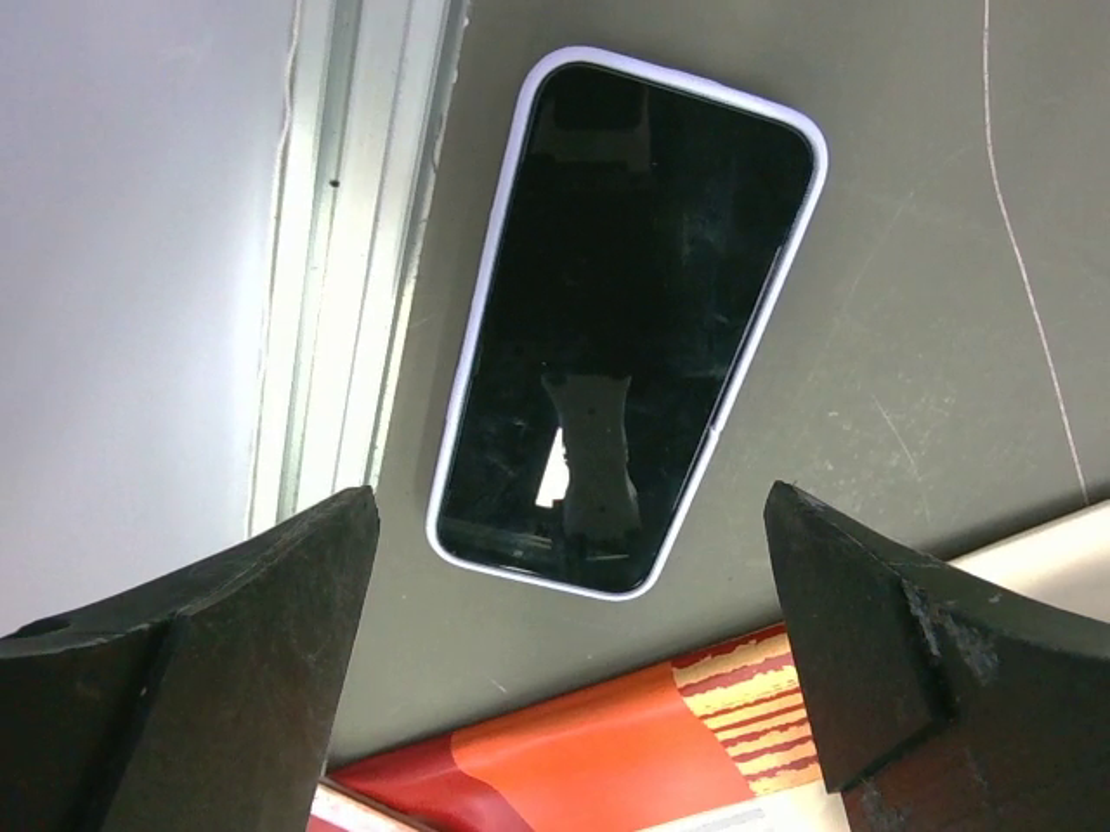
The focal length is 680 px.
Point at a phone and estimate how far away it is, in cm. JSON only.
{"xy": [625, 319], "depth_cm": 17.7}
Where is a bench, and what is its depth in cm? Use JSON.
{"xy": [902, 347], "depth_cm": 18.8}
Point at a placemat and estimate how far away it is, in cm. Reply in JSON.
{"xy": [573, 763], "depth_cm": 25.9}
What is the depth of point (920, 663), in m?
0.08
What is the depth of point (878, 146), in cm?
16.6
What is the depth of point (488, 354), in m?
0.18
